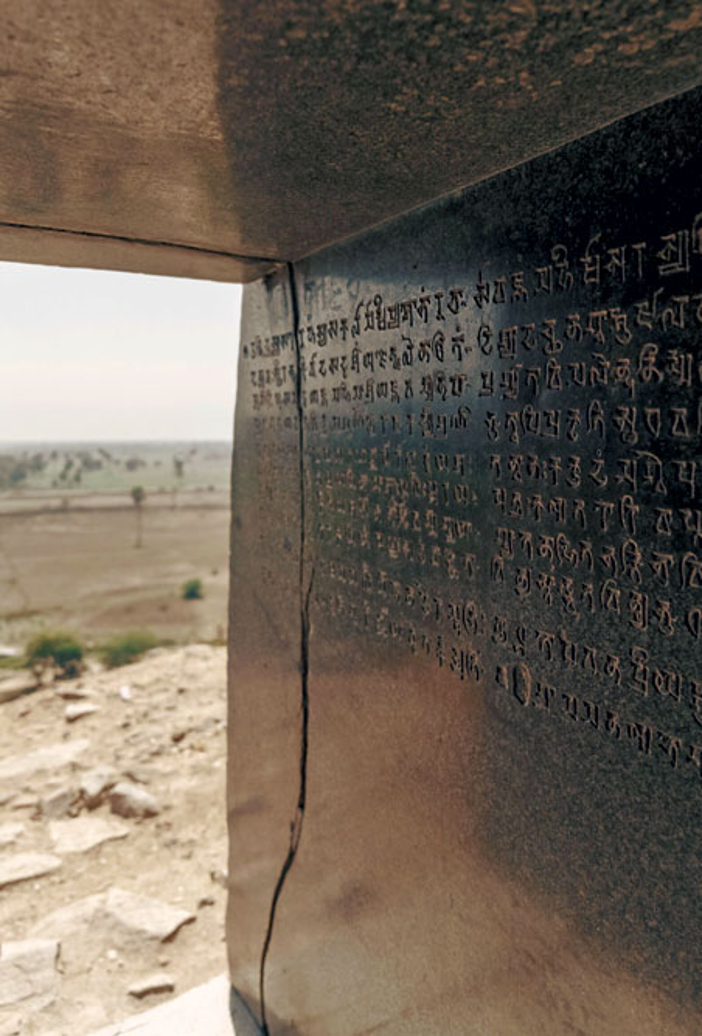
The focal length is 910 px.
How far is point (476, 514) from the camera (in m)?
1.391
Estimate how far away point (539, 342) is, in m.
1.291
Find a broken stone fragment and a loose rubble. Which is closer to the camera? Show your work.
Broken stone fragment: pixel (114, 918), depth: about 249.6 cm
Loose rubble: pixel (84, 833), depth: about 292.1 cm
Comparison: 249.6 < 292.1
Closer: broken stone fragment
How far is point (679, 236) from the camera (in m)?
1.152
